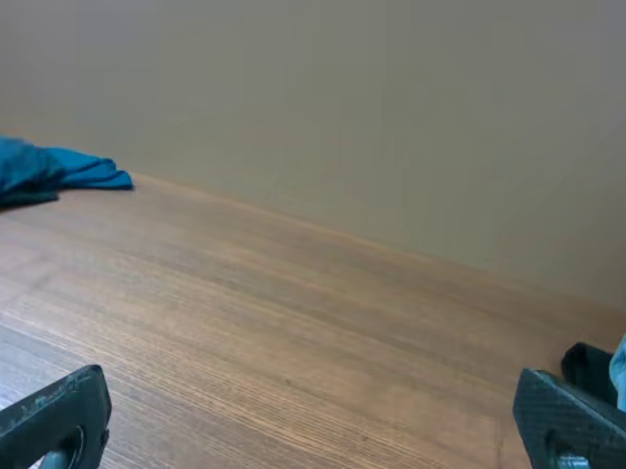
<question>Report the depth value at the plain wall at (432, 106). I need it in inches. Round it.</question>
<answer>The depth is 21 in.</answer>
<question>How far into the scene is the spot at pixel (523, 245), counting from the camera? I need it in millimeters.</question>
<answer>571 mm from the camera.</answer>
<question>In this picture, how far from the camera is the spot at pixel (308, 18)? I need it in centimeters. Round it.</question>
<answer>It's 55 cm away.</answer>
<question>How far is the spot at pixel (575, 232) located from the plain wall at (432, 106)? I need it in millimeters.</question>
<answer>Looks like 251 mm.</answer>
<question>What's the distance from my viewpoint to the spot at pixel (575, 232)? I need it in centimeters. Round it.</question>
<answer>54 cm.</answer>
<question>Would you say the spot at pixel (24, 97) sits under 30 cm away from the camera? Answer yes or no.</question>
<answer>no</answer>
